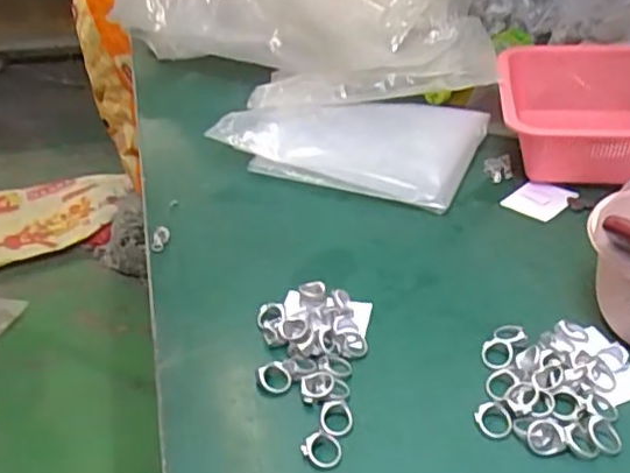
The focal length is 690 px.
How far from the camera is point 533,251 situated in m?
0.643

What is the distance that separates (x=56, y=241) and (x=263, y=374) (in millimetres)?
1546

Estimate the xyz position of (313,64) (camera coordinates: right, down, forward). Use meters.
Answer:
(-0.001, -0.218, 0.883)

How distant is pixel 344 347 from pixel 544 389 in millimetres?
149

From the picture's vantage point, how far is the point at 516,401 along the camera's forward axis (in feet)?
1.553

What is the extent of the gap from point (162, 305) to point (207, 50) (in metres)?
0.493

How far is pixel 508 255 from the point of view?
2.081 feet

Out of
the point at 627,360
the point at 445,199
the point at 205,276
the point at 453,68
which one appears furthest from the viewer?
the point at 453,68

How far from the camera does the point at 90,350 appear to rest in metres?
1.576

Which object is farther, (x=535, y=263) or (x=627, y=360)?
(x=535, y=263)

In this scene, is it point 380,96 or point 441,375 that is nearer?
point 441,375

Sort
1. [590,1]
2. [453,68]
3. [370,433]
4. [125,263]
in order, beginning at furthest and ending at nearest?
[125,263] → [590,1] → [453,68] → [370,433]

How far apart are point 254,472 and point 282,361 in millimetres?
91

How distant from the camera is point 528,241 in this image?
658 millimetres

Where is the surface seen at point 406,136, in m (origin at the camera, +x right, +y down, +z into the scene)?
(0.102, -0.110, 0.762)

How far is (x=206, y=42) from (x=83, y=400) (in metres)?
0.857

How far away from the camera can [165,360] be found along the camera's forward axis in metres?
0.524

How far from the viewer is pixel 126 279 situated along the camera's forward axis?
1.779m

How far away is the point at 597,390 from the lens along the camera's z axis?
489 millimetres

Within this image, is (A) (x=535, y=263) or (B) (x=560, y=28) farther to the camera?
(B) (x=560, y=28)

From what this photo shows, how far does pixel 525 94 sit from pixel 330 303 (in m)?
0.485

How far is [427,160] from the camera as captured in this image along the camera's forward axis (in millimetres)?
720

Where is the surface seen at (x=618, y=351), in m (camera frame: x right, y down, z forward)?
(0.231, 0.087, 0.518)
